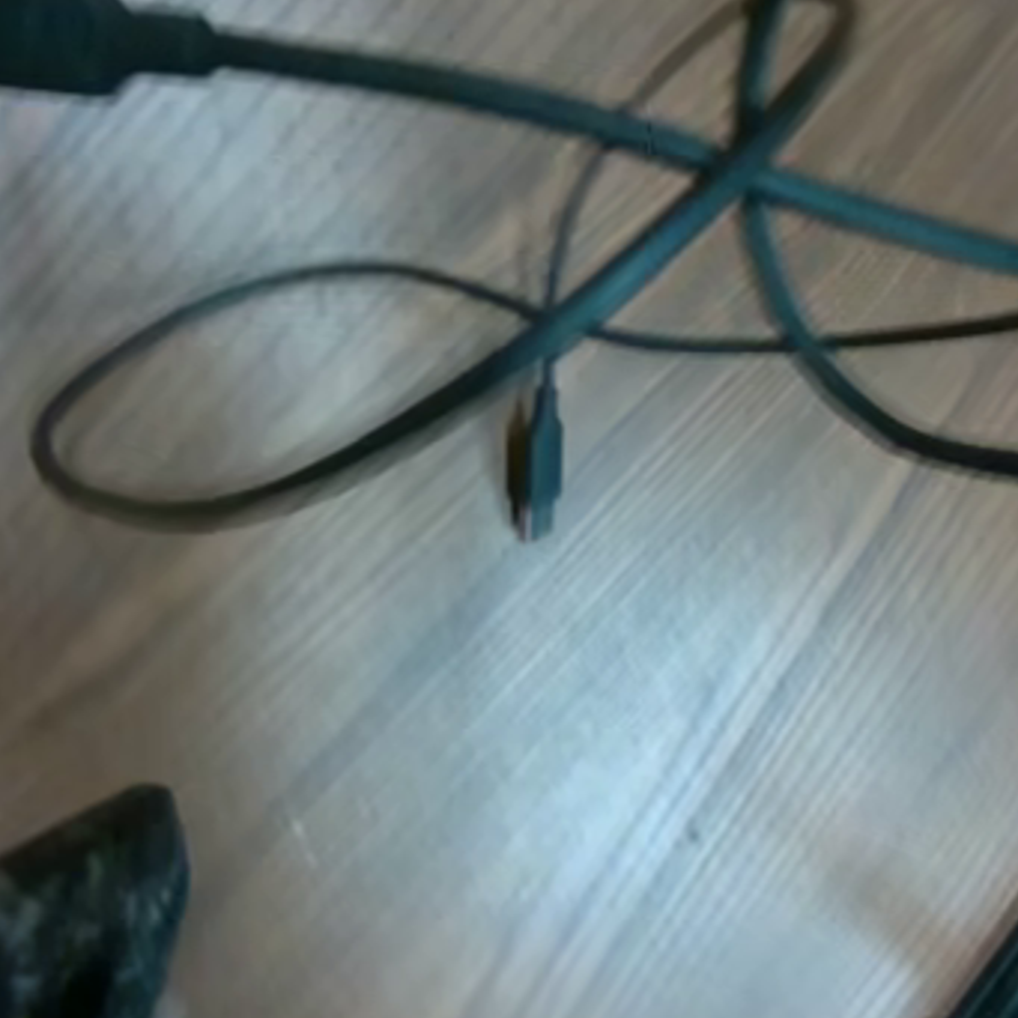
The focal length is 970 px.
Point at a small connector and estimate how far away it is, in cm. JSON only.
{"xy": [535, 446], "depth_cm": 30.1}
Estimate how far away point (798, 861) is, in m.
0.372
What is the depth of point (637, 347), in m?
0.310
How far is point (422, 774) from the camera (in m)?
0.304
